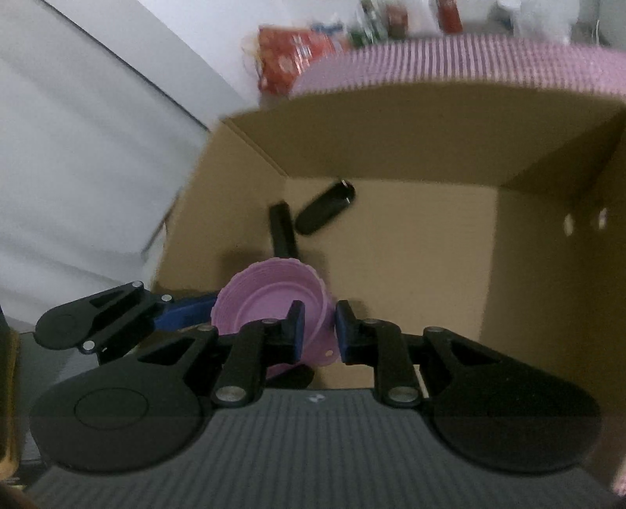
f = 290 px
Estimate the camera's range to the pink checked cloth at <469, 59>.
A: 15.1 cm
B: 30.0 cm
B
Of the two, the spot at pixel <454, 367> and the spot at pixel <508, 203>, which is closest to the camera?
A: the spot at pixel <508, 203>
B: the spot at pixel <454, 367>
B
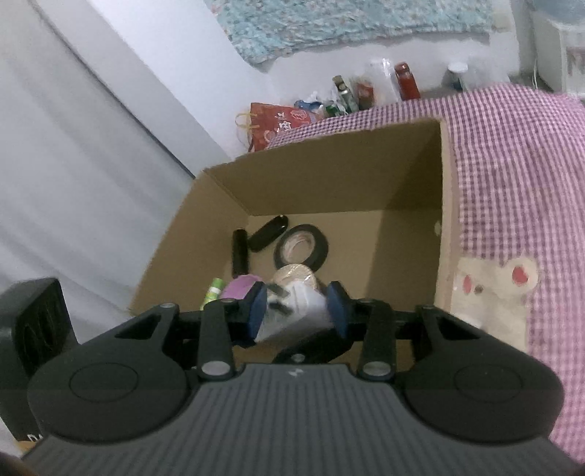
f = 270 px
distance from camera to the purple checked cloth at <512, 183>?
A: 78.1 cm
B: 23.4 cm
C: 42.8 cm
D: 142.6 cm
B
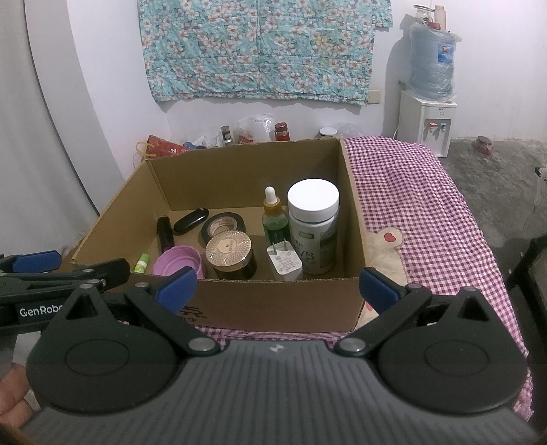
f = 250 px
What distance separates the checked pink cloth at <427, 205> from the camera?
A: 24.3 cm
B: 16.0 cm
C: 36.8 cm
C
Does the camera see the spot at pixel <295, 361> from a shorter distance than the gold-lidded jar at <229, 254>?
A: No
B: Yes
B
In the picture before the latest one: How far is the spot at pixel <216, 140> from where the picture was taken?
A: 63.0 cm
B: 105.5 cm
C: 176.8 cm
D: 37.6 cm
B
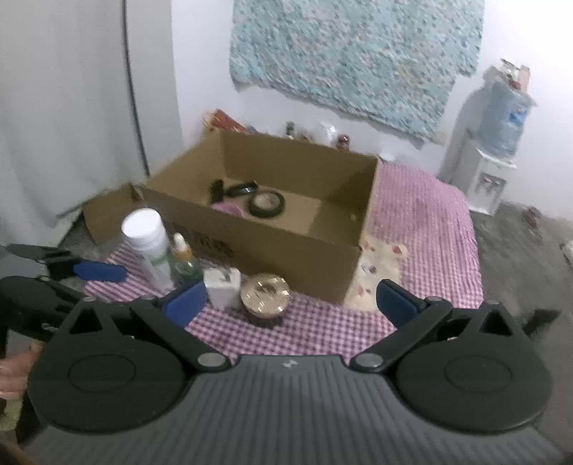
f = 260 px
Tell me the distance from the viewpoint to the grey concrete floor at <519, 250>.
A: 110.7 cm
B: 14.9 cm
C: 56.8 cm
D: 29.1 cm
A
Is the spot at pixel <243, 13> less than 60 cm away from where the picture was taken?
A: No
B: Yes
A
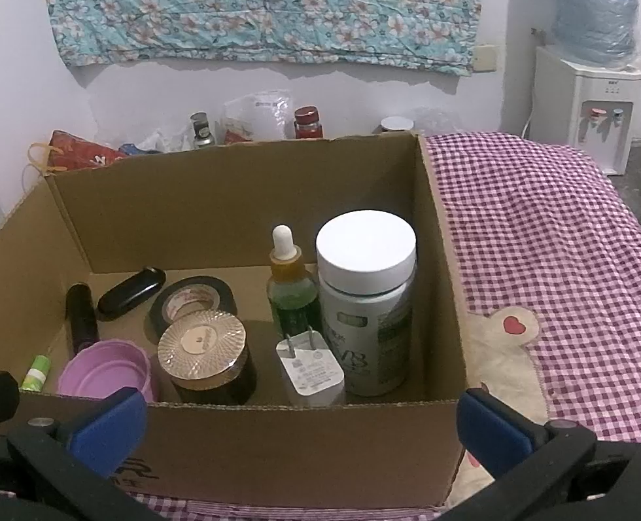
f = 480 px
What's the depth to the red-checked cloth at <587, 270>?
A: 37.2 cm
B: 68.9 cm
A
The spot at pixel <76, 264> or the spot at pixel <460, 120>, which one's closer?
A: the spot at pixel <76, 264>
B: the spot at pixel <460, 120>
A
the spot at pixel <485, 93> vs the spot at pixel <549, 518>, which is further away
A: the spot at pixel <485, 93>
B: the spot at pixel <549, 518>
A
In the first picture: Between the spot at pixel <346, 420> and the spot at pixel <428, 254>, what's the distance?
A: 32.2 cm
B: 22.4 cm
B
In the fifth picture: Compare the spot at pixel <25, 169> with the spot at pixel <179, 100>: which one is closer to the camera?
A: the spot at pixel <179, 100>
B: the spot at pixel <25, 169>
B
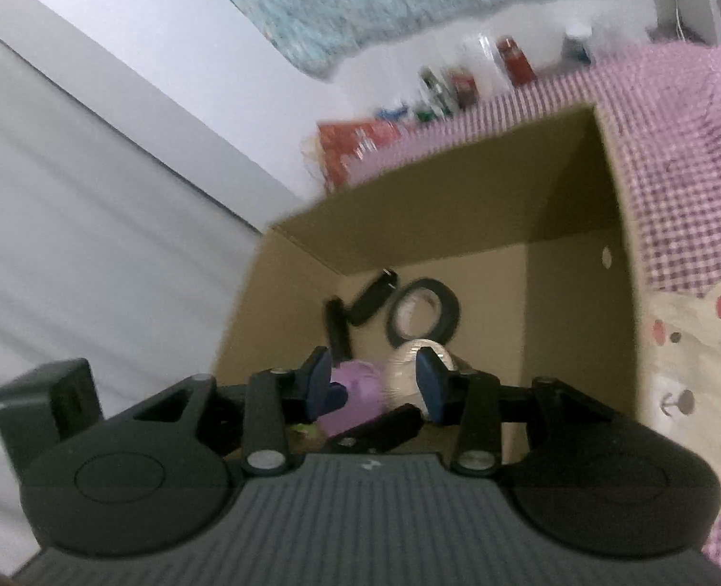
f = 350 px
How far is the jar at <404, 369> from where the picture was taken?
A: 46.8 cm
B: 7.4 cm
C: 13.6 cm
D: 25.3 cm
D
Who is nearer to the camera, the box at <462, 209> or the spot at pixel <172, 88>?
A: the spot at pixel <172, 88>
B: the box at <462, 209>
B
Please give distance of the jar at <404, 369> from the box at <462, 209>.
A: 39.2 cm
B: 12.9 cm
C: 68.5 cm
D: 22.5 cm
B
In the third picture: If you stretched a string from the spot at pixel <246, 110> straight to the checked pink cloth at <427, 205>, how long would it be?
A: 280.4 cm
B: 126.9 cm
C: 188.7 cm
B
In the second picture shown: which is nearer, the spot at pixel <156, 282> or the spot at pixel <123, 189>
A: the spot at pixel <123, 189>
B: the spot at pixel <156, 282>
B
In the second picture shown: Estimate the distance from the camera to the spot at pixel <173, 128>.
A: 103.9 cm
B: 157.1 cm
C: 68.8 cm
A
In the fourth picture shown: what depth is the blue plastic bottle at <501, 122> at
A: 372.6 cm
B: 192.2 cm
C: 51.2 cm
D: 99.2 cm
D
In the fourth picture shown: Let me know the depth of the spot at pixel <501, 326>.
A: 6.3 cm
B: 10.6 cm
A
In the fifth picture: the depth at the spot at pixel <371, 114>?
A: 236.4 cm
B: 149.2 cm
B
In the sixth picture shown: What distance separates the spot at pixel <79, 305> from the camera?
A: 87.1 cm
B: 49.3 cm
A
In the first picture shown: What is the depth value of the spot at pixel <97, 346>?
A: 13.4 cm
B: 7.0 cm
A
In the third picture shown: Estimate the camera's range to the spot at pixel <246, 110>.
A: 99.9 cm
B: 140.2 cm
B
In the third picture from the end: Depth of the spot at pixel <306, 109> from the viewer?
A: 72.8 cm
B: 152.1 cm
B
